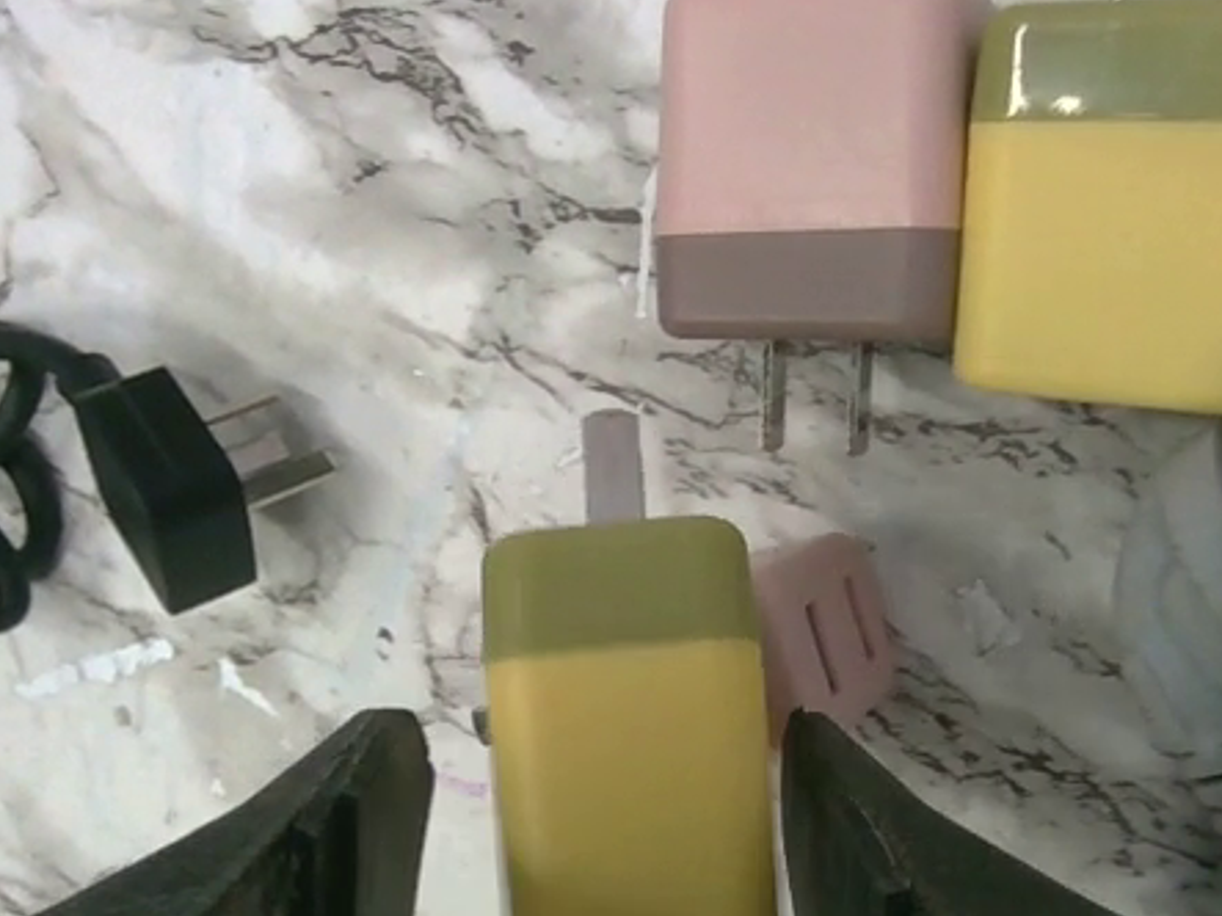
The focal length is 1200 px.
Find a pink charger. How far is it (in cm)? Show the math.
Position in the image: (817, 56)
Edges: (658, 193), (961, 207)
Span in pixels = sqrt((961 - 658)**2 + (207 - 193)**2) = 303 px
Physical span ~ 4.0 cm
Depth = focal length * physical span / span in pixels = 1200 * 4.0 / 303 = 15.8 cm
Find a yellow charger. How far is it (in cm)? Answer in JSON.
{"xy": [1165, 108], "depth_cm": 13.1}
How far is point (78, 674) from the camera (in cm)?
28.1
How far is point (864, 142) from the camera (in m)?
0.15
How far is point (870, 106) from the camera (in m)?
0.14
